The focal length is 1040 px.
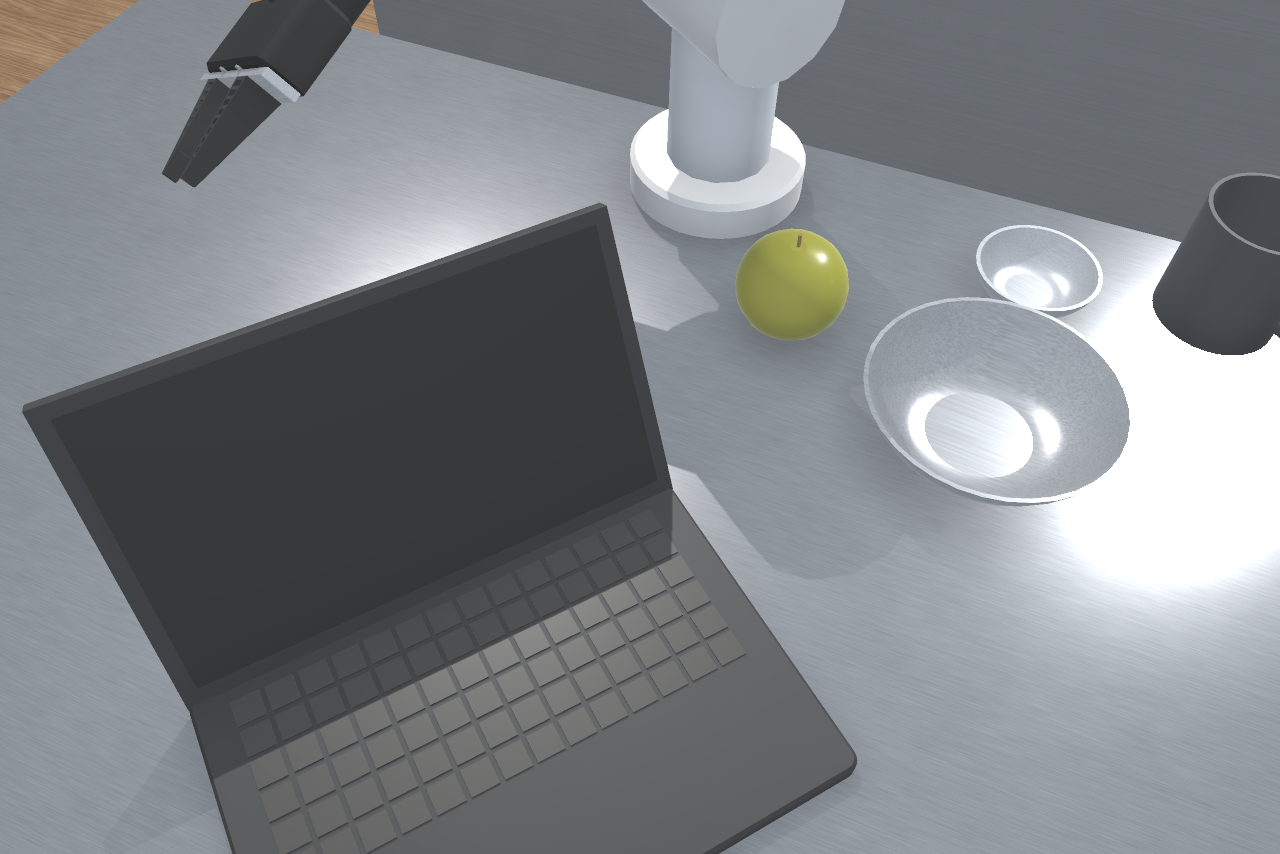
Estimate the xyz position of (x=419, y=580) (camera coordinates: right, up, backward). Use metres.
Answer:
(-0.127, -0.089, -0.601)

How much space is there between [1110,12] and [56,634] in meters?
1.07

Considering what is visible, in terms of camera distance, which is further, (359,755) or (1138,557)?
(1138,557)

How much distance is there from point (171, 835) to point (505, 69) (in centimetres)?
69.4

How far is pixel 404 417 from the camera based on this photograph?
0.56m

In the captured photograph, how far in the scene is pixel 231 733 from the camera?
558 mm

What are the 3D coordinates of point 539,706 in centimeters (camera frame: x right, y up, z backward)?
(-5.5, -15.3, -56.8)

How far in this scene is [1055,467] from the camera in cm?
67.6

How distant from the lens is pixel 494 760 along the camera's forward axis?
1.806 ft

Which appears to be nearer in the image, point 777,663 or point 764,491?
point 777,663

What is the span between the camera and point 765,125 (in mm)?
784

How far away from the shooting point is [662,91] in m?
1.33

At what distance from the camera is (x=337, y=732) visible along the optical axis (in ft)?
1.83

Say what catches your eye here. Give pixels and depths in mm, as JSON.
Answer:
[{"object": "bowl", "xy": [998, 401], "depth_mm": 717}]

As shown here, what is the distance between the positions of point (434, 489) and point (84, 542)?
237 millimetres

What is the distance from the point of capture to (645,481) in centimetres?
64.8

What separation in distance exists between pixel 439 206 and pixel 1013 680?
1.811 ft
